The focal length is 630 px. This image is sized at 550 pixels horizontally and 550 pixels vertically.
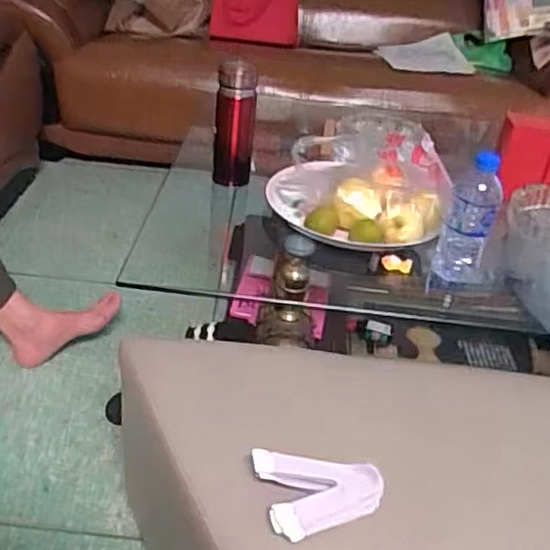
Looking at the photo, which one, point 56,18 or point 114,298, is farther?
point 56,18

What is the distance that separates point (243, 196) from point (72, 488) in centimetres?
94.8

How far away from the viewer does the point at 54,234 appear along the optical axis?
169.2 cm

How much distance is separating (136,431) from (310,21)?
171.5 centimetres

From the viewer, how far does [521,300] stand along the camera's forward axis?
1476mm

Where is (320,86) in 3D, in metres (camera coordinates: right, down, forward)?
(0.147, -0.627, 2.089)

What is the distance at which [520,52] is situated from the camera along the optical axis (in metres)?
2.15

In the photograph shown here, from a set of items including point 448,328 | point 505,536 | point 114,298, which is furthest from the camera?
point 448,328

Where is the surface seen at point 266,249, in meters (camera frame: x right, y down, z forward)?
(-0.025, -0.066, 1.619)

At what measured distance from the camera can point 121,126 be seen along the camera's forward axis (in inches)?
78.40

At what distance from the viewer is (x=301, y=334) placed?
3.680 feet

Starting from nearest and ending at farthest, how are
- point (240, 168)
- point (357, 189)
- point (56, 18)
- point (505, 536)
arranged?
point (505, 536) → point (357, 189) → point (240, 168) → point (56, 18)

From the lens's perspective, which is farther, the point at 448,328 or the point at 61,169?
the point at 61,169

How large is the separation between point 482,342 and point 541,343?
128 millimetres

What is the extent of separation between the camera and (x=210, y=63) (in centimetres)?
200.3

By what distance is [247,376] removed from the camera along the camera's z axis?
0.86m

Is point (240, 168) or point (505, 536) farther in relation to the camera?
point (240, 168)

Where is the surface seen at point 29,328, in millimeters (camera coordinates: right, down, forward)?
(-492, 106, 1235)

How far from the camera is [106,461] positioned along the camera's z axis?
112.8 centimetres

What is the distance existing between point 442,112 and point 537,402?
1.34 meters

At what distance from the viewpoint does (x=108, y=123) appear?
1.99 m

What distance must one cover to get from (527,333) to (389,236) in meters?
0.62

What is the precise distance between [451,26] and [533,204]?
140.9cm
